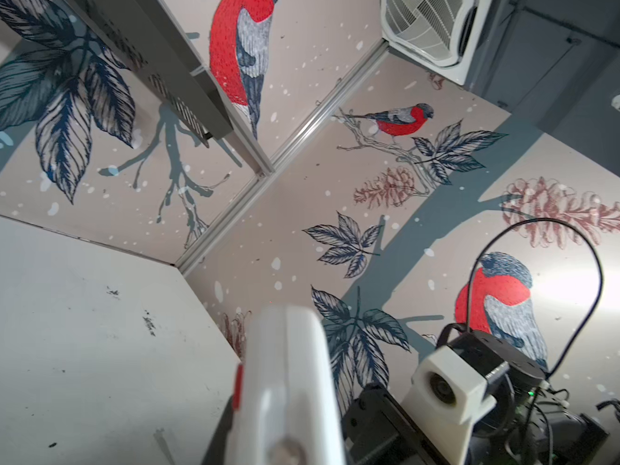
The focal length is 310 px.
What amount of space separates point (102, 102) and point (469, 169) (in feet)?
2.820

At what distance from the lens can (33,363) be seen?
34.5 centimetres

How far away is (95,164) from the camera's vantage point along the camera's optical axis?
58.8cm

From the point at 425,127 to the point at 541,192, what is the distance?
313mm

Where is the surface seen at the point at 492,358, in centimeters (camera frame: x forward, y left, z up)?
(21.9, -11.5, -7.5)

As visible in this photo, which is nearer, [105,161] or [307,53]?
[105,161]

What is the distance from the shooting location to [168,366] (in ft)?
1.827

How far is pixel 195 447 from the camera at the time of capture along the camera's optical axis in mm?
474

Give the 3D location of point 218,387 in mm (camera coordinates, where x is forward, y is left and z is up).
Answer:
(648, 195, -303)

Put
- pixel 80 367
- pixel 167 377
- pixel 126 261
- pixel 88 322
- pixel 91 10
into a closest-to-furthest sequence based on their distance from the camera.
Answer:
pixel 91 10
pixel 80 367
pixel 88 322
pixel 167 377
pixel 126 261

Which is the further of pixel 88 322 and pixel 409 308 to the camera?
pixel 409 308

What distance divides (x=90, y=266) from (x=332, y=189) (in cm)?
65.0

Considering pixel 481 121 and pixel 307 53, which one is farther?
pixel 481 121

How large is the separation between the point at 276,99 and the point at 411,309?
0.626 m

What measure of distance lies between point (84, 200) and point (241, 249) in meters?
0.461

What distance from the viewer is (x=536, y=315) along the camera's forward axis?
78.2 cm

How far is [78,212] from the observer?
0.616 metres

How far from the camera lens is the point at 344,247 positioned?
2.967ft

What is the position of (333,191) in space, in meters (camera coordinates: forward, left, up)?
(0.952, -0.064, 0.114)

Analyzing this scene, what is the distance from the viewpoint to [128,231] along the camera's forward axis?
2.469 feet

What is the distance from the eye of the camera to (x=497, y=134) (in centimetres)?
87.9

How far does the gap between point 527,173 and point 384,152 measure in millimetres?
342

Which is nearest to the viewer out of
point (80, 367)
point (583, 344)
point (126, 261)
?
point (80, 367)
